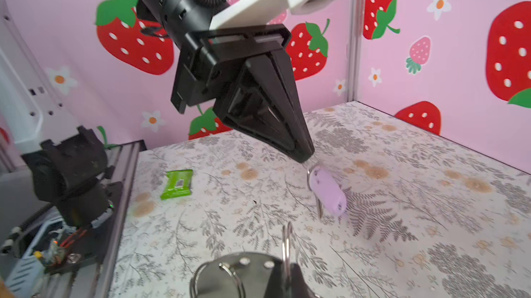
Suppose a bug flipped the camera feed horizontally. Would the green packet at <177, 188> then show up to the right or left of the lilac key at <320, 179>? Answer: right
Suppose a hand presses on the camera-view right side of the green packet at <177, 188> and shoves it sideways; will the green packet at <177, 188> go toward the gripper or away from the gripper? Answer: away from the gripper
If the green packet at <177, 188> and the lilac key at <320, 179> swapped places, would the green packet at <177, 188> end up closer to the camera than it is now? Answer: yes
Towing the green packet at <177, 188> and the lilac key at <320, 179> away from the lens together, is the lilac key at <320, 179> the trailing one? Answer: yes
